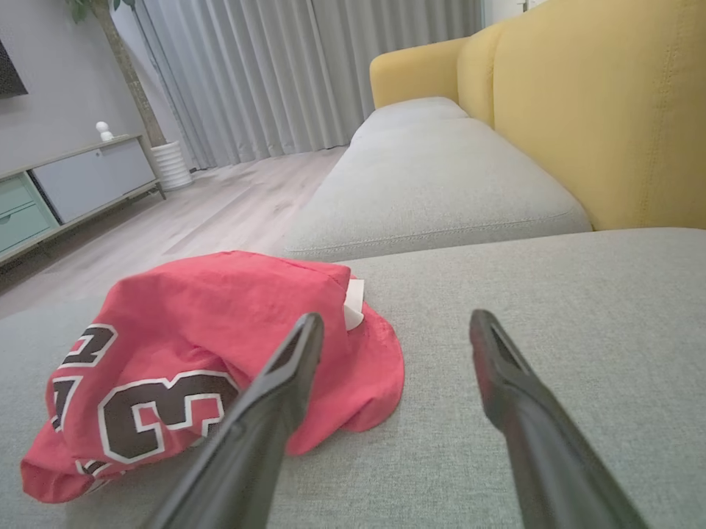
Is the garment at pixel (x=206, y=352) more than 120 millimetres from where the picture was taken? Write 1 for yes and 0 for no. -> 1
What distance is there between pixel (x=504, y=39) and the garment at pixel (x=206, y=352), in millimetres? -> 1449 millimetres
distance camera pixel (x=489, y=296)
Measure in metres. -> 0.316 metres
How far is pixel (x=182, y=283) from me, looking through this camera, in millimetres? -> 221 millimetres
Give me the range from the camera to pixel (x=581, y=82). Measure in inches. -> 24.2 inches
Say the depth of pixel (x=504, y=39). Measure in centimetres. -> 124.0 centimetres
